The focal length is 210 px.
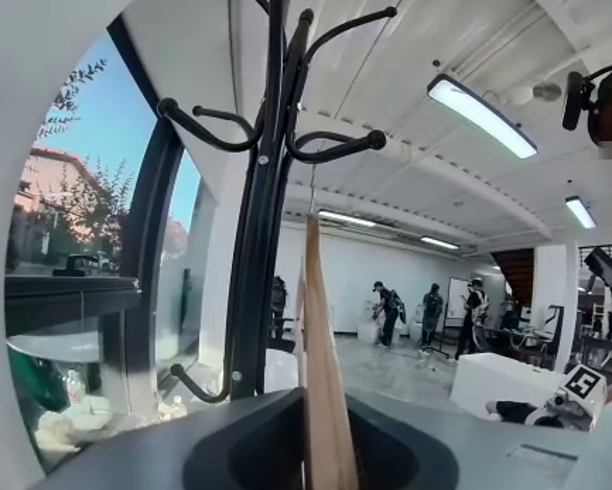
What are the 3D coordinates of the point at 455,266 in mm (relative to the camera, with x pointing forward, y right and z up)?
(4900, 3936, -426)

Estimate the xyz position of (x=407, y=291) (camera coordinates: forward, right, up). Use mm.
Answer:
(4744, 2464, -1068)

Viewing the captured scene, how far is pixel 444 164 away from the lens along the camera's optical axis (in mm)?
2315

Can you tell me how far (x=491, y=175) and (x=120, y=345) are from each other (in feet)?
12.62

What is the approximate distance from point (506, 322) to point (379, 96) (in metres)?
5.01

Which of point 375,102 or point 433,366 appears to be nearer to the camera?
point 375,102

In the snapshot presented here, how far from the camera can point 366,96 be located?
5.687 ft

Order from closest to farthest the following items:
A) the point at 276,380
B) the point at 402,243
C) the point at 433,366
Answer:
the point at 276,380
the point at 433,366
the point at 402,243

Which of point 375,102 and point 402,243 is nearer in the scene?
point 375,102

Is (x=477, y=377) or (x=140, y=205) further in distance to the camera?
(x=477, y=377)

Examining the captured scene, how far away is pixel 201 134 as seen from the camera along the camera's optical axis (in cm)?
21.1

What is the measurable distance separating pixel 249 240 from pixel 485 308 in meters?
4.18

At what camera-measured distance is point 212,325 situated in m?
1.56

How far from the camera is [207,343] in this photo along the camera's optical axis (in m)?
1.53

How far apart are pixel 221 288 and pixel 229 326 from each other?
1.54 meters

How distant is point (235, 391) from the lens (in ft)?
0.67

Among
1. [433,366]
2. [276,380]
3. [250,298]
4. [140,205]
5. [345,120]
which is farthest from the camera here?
[433,366]

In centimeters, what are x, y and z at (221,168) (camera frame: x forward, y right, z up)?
(161.0, -65.0, 60.4)

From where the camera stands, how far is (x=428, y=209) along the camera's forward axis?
371.6cm

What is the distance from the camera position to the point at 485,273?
4.75 metres

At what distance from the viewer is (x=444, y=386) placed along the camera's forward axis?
2.15m

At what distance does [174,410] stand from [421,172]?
3.39m

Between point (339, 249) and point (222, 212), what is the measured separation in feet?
11.41
